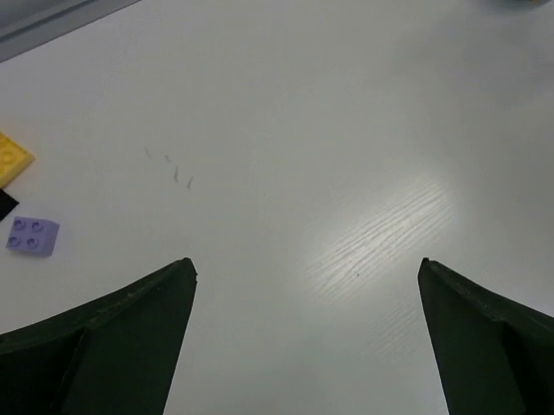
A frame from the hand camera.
To make more packing room between the gripper and the yellow brick near column 11, row 159, which direction should the yellow brick near column 11, row 159 be pushed, as seen from the camera, right or left?
Left
If the camera pans right, will the yellow brick near column 11, row 159 drift toward the middle of the frame?
No
